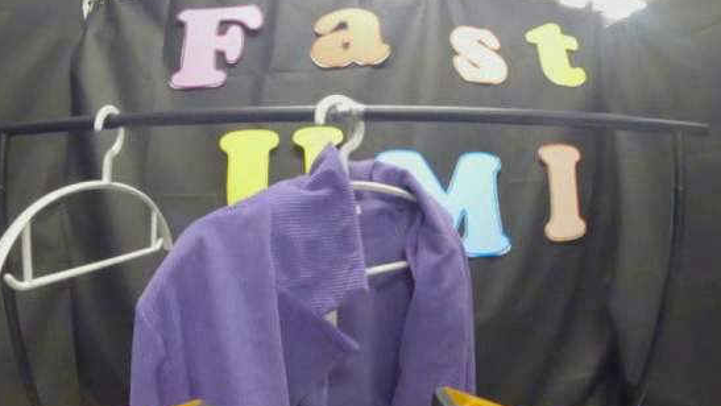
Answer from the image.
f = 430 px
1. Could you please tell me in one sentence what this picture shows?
A purple garment hangs from a white hanger on a dark rail, with an empty white hanger to its left and colourful letters on the black backdrop behind.
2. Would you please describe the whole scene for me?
A dark clothes rail stands in front of black fabric decorated with large, colourful letters. A purple, ribbed-looking garment hangs from it on a white hanger, and an empty white hanger is on the left. Small orange-yellow tips, probably the gripper's, show at the bottom edge.
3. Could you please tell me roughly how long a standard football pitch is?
About 105 metres
4. Quick one: pixel (202, 301) or pixel (479, 136), which is farther out from the camera?
Between pixel (479, 136) and pixel (202, 301), the object deeper in the scene is pixel (479, 136).
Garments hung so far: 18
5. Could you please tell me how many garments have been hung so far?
18 garments
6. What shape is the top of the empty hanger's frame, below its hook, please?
It is a curved arch.
